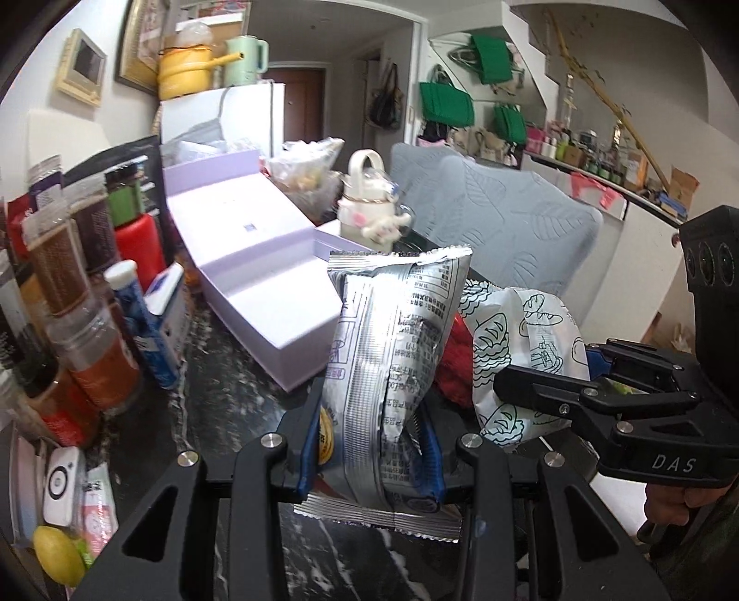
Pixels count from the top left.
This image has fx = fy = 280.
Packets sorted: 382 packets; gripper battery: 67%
> How far back from the lens is the spot at 509,466? [centimeters]
roughly 6.8 centimeters
> Which is the far one, the silver snack bag at 393,361 or the spot at 392,107?
the spot at 392,107
> Which lies at the greater depth: the white bread-print bag at 513,352 or the dark marble table at 222,416?
the dark marble table
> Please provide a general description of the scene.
The photo shows a cluttered table in a home, with jars, packets and an open box on it, while a black gripper holds a package in the foreground. A covered chair, a staircase and a counter crowded with items appear behind the table.
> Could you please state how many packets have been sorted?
382 packets
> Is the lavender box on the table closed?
No, the lavender box is standing open.
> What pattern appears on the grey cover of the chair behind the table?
The grey cover has a leaf pattern.
